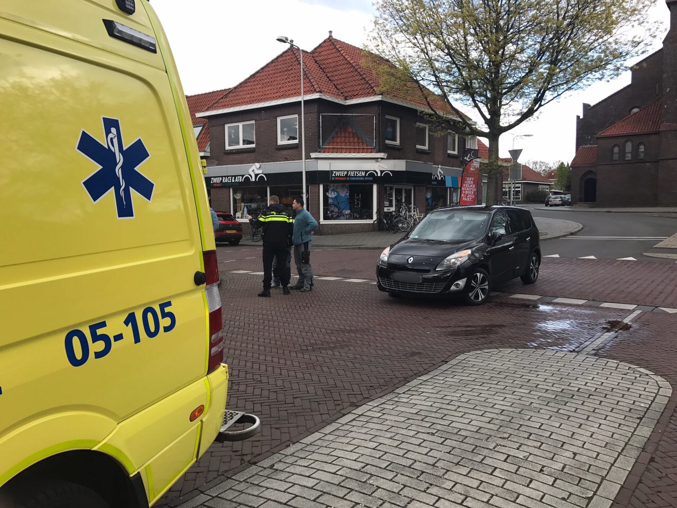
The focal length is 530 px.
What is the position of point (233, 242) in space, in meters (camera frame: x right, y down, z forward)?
(-4.41, -0.50, 22.12)

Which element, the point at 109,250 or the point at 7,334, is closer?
the point at 7,334

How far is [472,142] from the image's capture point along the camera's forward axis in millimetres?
33250

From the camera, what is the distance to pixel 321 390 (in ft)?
15.5

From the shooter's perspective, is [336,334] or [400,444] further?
[336,334]

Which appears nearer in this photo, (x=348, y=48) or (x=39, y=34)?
(x=39, y=34)

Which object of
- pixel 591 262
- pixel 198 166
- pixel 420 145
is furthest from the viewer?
pixel 420 145

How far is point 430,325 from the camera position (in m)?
7.24

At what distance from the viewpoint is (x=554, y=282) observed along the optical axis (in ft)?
35.1

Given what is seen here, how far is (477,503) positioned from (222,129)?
26.3m

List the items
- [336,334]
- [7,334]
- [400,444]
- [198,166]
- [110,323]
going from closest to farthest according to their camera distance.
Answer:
[7,334], [110,323], [198,166], [400,444], [336,334]

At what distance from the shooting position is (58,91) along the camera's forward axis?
1823 millimetres

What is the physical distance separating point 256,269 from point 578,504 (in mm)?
11771

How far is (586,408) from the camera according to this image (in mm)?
4152

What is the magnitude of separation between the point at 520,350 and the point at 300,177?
19099mm

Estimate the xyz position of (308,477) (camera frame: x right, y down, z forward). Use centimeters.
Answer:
(-18, 132, 311)

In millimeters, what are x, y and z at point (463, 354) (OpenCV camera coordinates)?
(1366, 1099, 5773)

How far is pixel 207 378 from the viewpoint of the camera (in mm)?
2512

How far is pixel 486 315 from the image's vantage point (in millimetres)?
7910

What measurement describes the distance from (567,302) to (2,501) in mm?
8664

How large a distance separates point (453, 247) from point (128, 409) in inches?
282

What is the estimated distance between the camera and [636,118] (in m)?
45.0

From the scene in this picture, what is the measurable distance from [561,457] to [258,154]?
2387 centimetres
